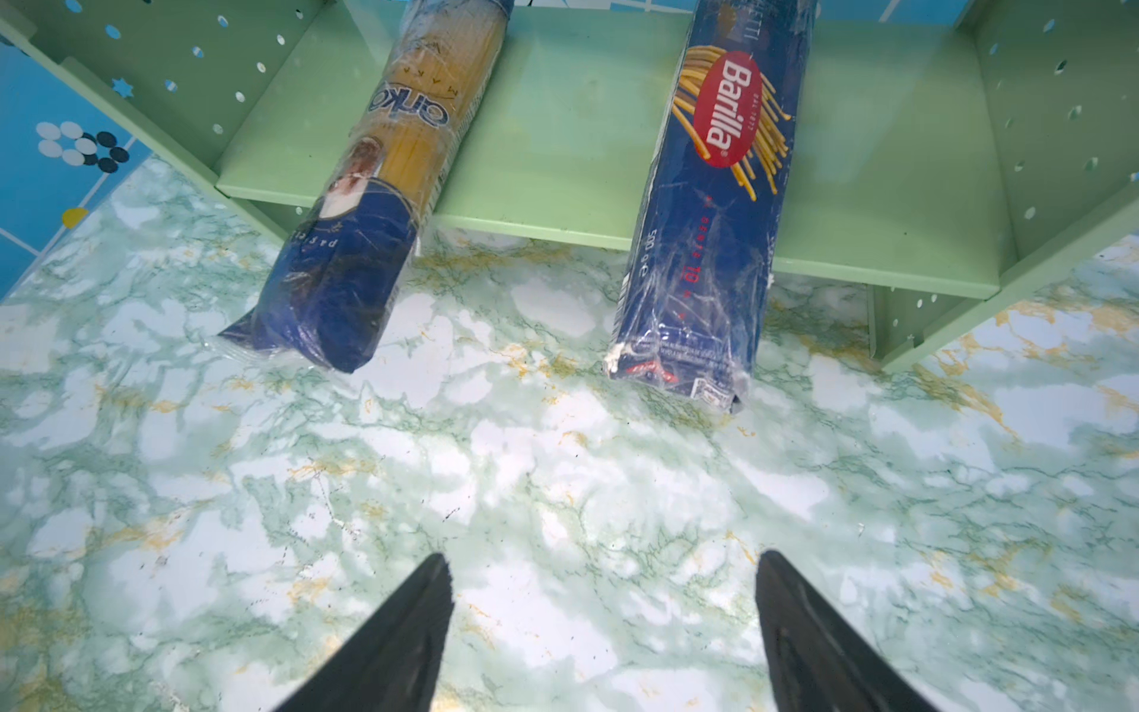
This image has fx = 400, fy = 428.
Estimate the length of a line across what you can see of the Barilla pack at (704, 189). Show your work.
Real size ~ 6.4 cm
Opposite edges: (649, 177), (780, 207)
Apparent size = sqrt((780 - 649)**2 + (207 - 177)**2) = 134 px
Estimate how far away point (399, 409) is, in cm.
33.0
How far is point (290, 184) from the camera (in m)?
0.263
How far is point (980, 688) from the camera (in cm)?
24.3
